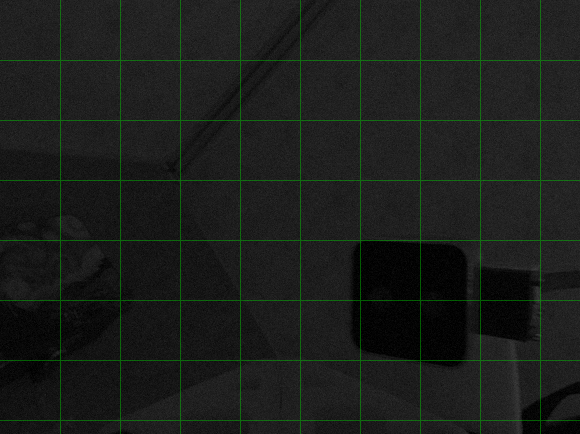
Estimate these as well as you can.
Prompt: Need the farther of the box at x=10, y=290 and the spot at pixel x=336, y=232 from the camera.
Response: spot at pixel x=336, y=232

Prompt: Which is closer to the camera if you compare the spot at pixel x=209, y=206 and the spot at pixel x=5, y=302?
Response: spot at pixel x=5, y=302

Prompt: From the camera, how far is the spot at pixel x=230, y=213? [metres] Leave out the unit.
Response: 0.886

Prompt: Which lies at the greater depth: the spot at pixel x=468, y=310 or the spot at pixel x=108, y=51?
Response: spot at pixel x=108, y=51

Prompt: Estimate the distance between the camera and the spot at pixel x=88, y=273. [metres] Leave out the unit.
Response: 0.486

